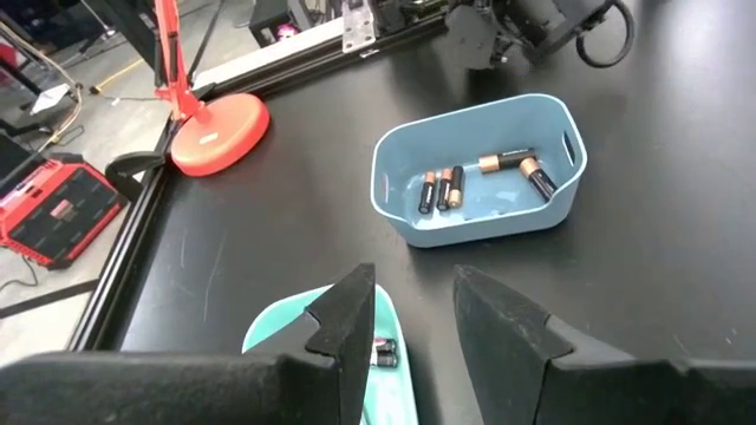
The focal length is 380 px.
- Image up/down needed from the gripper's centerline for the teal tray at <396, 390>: Down
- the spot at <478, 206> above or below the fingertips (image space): Above
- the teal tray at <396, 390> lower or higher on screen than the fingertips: Lower
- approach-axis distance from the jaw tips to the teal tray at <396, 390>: 11 centimeters
